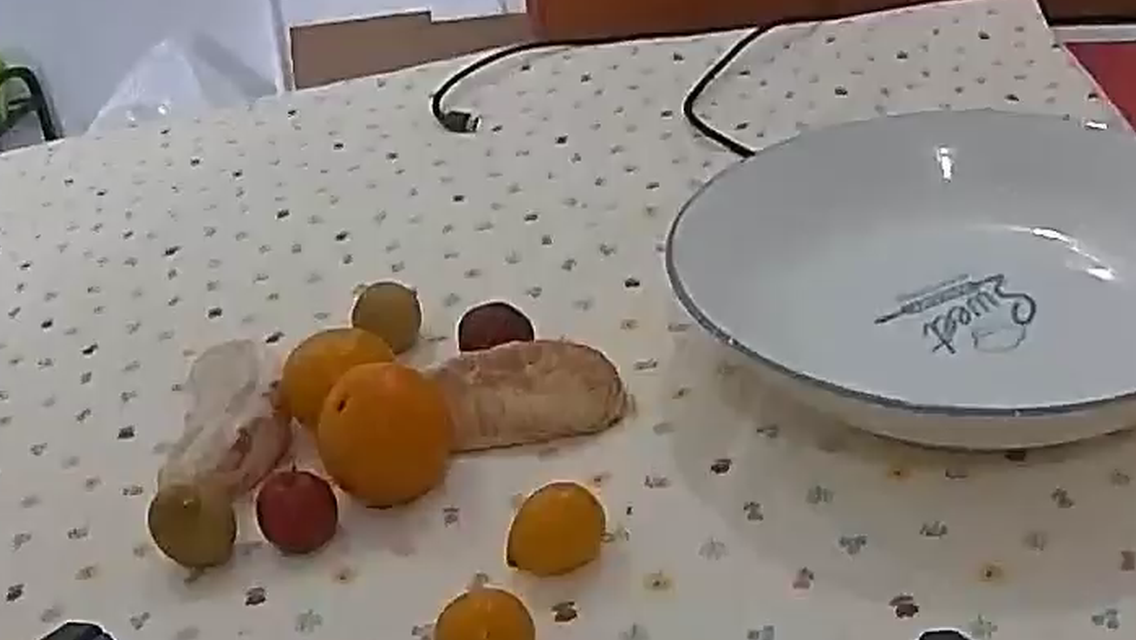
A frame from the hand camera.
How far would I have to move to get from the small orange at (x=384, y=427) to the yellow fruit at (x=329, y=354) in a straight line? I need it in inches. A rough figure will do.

2 inches

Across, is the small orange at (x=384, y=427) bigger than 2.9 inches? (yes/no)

No

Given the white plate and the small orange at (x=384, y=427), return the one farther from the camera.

The white plate

